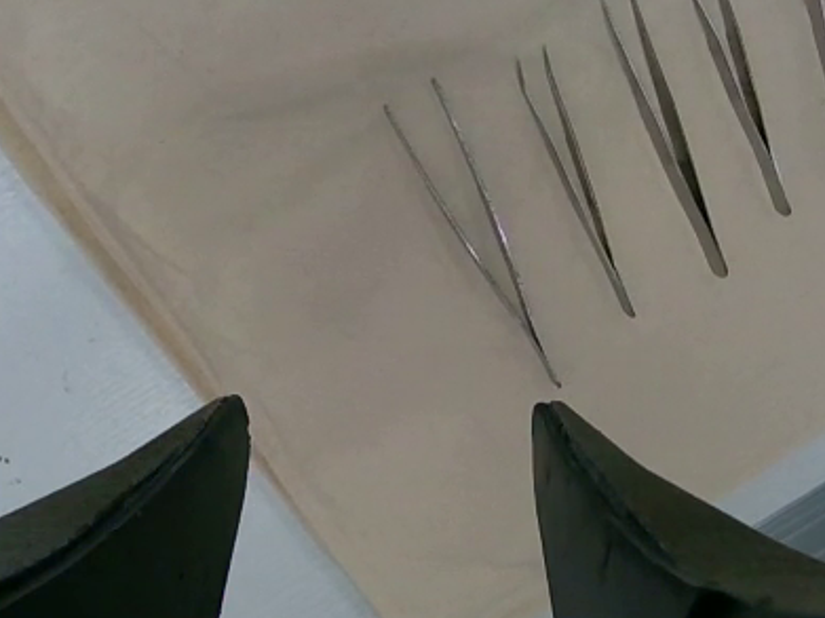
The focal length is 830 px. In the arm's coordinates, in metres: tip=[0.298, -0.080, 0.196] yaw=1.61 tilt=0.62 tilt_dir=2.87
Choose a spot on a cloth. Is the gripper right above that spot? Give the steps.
Cloth: at (186, 85)
Spot straight below the gripper: (311, 229)
Gap right in the image ≈ -0.043 m
Gap up in the image ≈ 0.054 m
Image right, in the arm's axes = (cos(yaw), sin(yaw)) = (cos(1.61), sin(1.61)) = (-0.039, 0.999)
Image up, in the arm's axes = (-sin(yaw), cos(yaw)) = (-0.999, -0.039)
Move = gap right * image right + gap up * image up = -0.043 * (-0.039, 0.999) + 0.054 * (-0.999, -0.039) = (-0.052, -0.045) m
Target = tip + move = (0.298, -0.080) + (-0.052, -0.045) = (0.246, -0.125) m
Length of the move = sqrt((-0.052)^2 + (-0.045)^2) = 0.069 m
Lined up (within 0.02 m)? 0.069 >= 0.02, so no
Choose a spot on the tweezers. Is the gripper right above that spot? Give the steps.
Tweezers: at (665, 131)
Spot straight below the gripper: (311, 229)
Gap right in the image ≈ 0.145 m
Gap up in the image ≈ 0.036 m
Image right, in the arm's axes = (cos(yaw), sin(yaw)) = (cos(1.61), sin(1.61)) = (-0.039, 0.999)
Image up, in the arm's axes = (-sin(yaw), cos(yaw)) = (-0.999, -0.039)
Move = gap right * image right + gap up * image up = 0.145 * (-0.039, 0.999) + 0.036 * (-0.999, -0.039) = (-0.042, 0.143) m
Target = tip + move = (0.298, -0.080) + (-0.042, 0.143) = (0.256, 0.063) m
Length of the move = sqrt((-0.042)^2 + 0.143^2) = 0.149 m
Lined up (within 0.02 m)? 0.149 >= 0.02, so no
